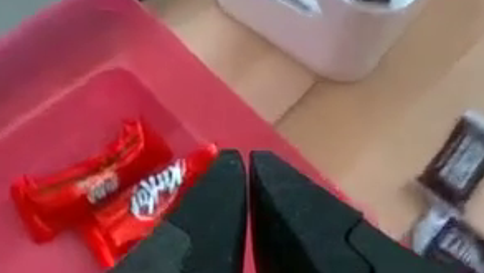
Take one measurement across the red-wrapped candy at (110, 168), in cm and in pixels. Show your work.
True span ≈ 8.4 cm
Edge pixels: (22, 216), (162, 141)
Apparent span = √((162 − 22)² + (216 − 141)²) = 159 px
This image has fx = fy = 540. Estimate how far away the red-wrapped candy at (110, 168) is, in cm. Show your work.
Distance = focal length × true span ÷ apparent span = 540 × 8.4 ÷ 159 = 28.5 cm
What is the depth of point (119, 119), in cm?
33.0
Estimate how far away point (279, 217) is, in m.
0.078
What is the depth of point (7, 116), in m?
0.323
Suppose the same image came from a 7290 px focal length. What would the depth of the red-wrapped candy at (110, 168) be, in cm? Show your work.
Distance = focal length × true span ÷ apparent span = 7290 × 8.4 ÷ 159 = 385.1 cm
